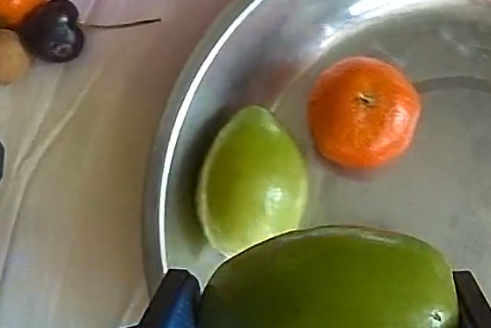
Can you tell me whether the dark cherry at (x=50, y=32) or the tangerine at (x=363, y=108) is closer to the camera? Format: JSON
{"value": "tangerine"}
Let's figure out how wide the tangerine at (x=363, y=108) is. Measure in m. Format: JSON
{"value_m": 0.038}
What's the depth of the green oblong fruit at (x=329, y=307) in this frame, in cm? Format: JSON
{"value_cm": 9.7}
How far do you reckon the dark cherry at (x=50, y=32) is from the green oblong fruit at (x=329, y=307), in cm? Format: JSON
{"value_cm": 17.8}
